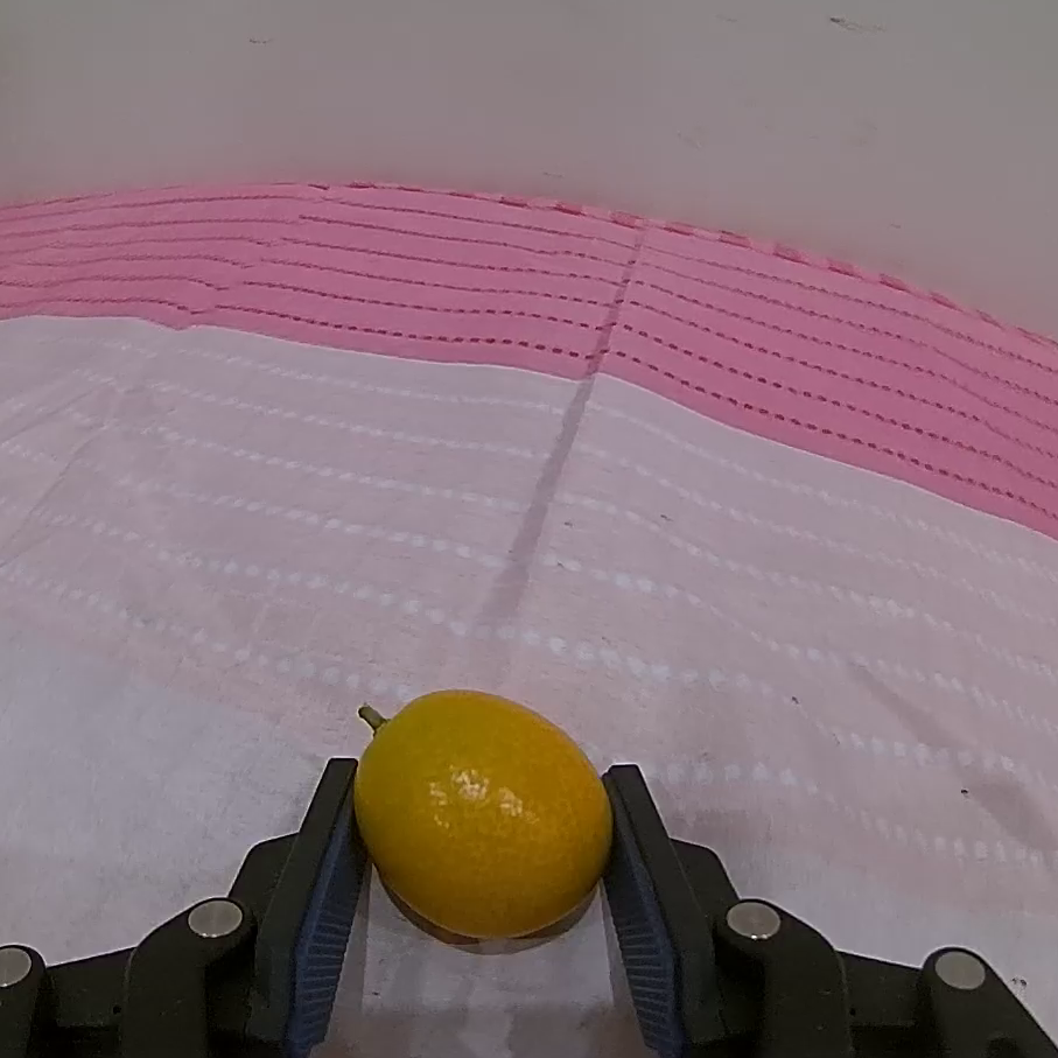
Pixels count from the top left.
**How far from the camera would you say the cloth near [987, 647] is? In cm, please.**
14.8 cm

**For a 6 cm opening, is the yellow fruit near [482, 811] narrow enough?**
yes

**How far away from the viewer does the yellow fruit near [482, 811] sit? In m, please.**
0.095 m

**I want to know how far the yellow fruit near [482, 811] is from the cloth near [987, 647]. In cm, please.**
13.9 cm

